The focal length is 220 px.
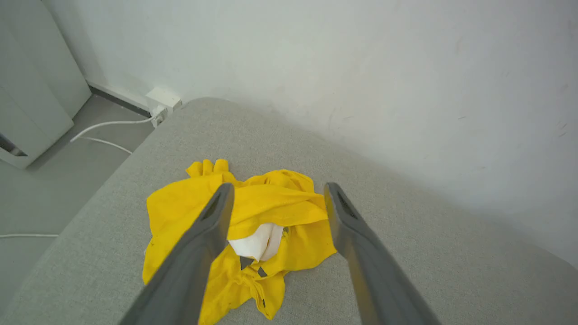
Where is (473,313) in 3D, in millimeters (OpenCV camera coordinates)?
(293, 244, 334)

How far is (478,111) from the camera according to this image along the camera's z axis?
1.423ft

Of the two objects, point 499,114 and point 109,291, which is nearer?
point 109,291

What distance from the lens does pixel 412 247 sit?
372 mm

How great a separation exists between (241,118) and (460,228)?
49.9cm

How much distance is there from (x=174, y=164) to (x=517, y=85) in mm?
607

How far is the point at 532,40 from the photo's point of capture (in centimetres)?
32.6

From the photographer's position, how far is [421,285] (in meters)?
0.33

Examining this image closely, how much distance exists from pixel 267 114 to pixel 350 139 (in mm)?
233

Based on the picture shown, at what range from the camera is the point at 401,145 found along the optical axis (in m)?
0.55

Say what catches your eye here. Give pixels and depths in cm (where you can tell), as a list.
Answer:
- garment [180, 212]: 26.4 cm
- wall socket [164, 98]: 68.7 cm
- white wall [338, 67]: 46.2 cm
- white appliance [27, 104]
- white cable [104, 124]

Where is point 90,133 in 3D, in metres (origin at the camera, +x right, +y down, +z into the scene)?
(-0.659, -0.082, 0.733)

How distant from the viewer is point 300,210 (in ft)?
0.95

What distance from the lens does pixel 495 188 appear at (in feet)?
1.81

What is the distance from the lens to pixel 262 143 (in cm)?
42.3

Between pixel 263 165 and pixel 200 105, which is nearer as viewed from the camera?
pixel 263 165

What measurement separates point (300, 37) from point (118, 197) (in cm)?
41.6

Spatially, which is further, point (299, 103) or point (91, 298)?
point (299, 103)
